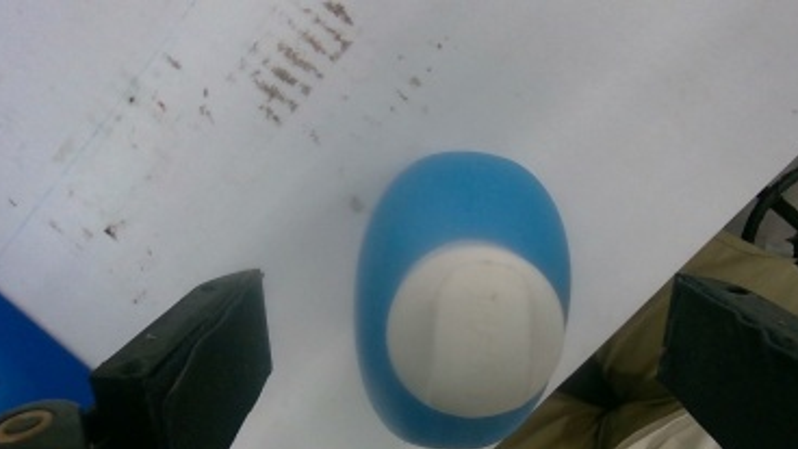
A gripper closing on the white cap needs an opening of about 1.2 in.
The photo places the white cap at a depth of 3.0 in.
